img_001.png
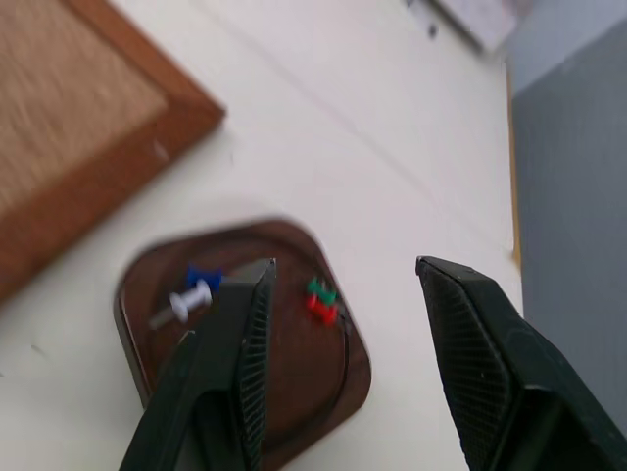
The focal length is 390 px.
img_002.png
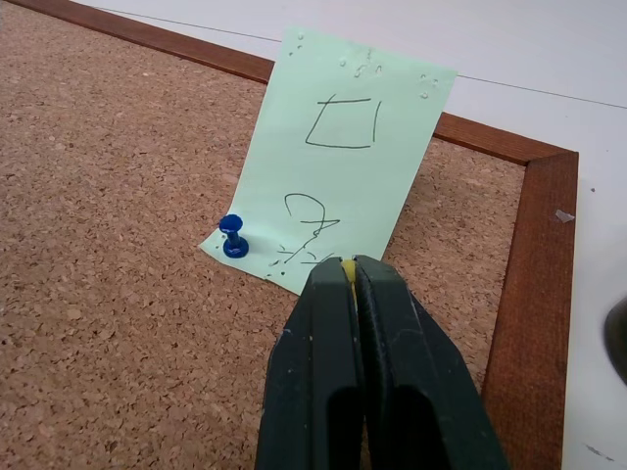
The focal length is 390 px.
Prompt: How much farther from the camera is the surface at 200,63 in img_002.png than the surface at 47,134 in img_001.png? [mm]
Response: 58

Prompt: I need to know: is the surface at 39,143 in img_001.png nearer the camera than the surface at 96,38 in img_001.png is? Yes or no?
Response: yes

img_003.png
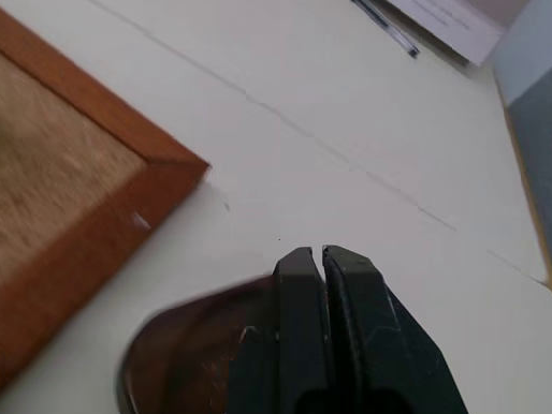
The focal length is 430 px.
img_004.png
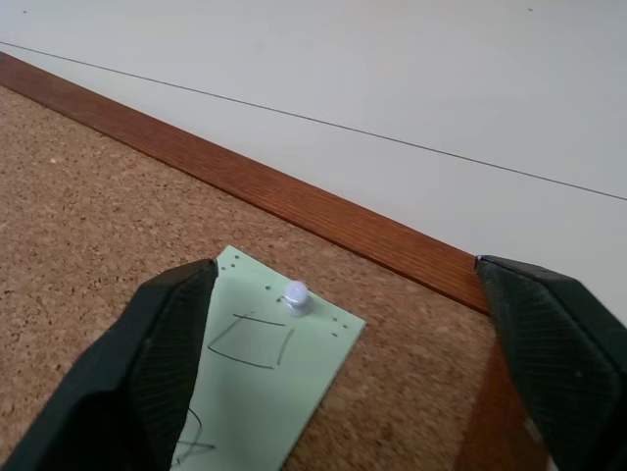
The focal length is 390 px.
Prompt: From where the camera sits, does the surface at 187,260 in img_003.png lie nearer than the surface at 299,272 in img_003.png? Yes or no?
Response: no

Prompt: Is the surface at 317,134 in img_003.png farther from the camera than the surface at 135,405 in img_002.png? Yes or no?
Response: yes

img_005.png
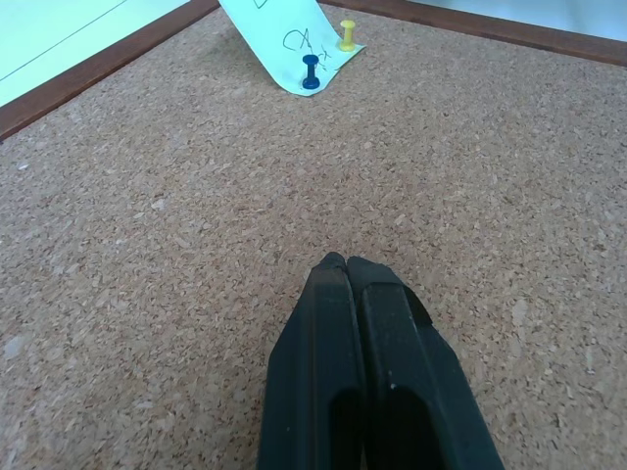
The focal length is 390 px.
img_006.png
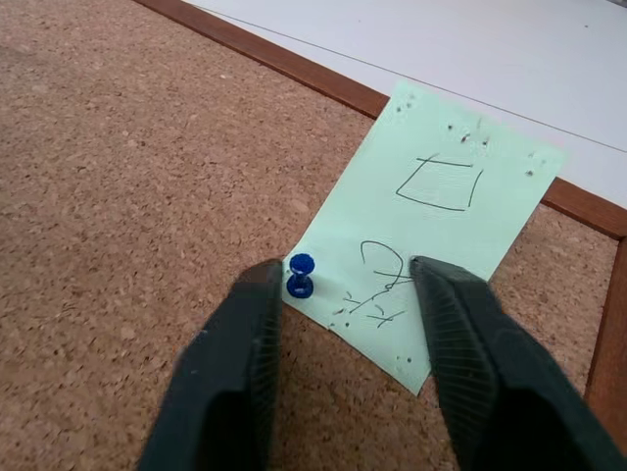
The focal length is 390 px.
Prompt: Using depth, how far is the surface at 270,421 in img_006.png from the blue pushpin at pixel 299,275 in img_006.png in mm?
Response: 35

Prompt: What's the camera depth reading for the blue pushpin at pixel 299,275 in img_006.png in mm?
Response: 99

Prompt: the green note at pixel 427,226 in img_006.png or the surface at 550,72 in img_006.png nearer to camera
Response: green note at pixel 427,226 in img_006.png

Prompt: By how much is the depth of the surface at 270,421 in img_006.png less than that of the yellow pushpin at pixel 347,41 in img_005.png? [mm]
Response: 99

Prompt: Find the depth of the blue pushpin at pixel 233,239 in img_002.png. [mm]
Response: 111

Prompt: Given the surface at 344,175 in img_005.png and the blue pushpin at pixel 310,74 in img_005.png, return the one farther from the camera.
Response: blue pushpin at pixel 310,74 in img_005.png

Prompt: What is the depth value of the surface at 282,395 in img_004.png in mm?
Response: 97

